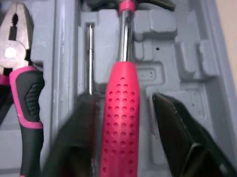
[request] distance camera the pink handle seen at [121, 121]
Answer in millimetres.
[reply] 83 millimetres
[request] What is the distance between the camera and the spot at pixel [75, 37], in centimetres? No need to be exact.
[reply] 10 centimetres
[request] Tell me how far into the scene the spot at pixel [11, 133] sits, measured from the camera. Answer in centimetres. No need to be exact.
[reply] 11 centimetres
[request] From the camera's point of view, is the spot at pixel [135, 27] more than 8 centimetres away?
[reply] Yes
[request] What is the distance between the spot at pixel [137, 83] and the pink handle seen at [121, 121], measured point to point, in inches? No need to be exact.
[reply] 1 inch
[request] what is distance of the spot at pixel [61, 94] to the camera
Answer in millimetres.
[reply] 96 millimetres
